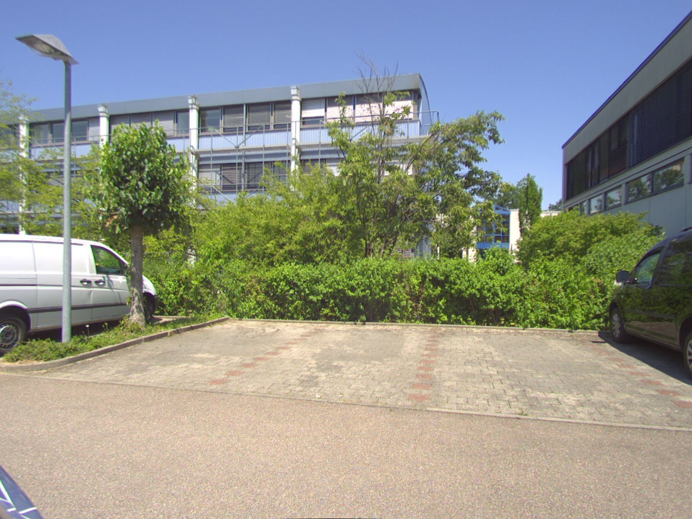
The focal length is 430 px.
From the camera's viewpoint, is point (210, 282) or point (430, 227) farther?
point (430, 227)

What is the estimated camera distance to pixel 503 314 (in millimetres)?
9472

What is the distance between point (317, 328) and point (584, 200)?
2347 centimetres

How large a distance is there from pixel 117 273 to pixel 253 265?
3.17 metres

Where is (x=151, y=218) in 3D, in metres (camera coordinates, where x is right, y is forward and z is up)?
(-3.57, 7.83, 0.73)

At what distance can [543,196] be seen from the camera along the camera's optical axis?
1407 inches

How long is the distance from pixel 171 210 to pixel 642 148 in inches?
770

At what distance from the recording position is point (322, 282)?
32.7 ft

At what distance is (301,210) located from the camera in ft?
34.9

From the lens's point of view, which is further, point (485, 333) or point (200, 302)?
point (200, 302)

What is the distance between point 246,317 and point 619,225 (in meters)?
12.4

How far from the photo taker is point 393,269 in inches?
373

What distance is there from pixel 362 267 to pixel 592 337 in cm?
459

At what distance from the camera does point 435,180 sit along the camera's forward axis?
12545mm

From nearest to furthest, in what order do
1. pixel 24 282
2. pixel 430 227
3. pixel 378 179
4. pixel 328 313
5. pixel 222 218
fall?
pixel 24 282 → pixel 328 313 → pixel 378 179 → pixel 430 227 → pixel 222 218

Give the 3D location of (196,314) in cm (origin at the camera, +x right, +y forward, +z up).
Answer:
(-366, 1047, -131)

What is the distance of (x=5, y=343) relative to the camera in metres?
6.49

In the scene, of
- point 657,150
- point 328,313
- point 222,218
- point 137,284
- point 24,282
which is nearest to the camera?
point 24,282

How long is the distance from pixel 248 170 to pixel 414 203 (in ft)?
41.8

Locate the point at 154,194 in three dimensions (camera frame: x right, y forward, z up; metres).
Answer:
(-3.48, 7.74, 1.15)

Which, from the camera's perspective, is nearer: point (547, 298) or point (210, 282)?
point (547, 298)

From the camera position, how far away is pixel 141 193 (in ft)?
24.1

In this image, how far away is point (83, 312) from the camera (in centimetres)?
796
